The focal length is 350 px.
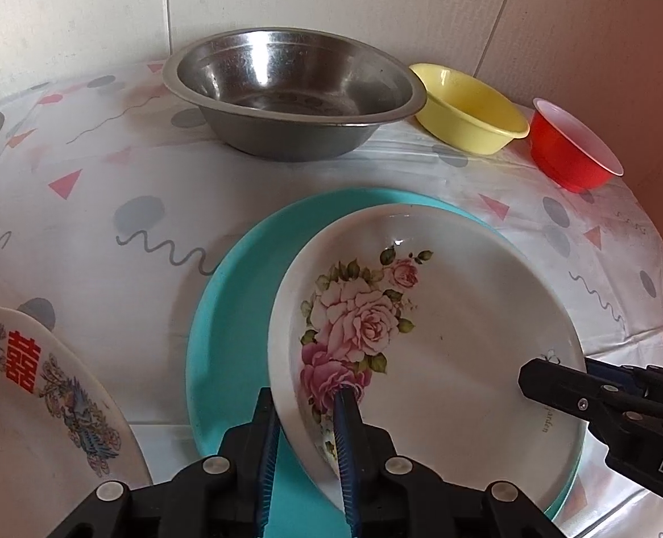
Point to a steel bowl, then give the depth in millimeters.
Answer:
[294, 92], 273 millimeters

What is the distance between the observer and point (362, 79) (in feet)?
0.846

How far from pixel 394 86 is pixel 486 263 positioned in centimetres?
15.1

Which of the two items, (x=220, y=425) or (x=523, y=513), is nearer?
(x=523, y=513)

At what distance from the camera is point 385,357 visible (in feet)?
0.484

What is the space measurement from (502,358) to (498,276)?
0.140 feet

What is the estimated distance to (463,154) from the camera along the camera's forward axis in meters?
0.266

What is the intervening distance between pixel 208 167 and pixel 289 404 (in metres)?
0.159

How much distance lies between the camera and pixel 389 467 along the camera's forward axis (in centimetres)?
7.4

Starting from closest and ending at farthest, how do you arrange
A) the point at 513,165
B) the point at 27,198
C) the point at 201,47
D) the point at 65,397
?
the point at 65,397 → the point at 27,198 → the point at 201,47 → the point at 513,165

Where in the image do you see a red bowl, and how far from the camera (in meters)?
(572, 146), 0.243 meters

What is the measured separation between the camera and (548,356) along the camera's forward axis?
150 mm

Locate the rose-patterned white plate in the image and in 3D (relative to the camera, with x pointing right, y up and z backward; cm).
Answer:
(450, 342), at (5.8, -3.4, -15.9)

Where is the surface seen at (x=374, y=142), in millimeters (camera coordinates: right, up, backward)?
(33, 95, -247)

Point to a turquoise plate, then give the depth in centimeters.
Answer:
[240,365], 13.2 centimeters

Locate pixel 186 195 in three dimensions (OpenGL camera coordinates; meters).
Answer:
(-0.082, 0.044, -0.186)

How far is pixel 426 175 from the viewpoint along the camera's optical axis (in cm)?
23.6

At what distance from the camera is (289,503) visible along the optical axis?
4.04 inches

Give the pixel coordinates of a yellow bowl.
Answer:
(470, 109)

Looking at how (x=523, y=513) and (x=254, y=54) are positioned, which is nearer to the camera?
(x=523, y=513)

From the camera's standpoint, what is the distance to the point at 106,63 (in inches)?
11.00

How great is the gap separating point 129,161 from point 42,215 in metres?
0.069
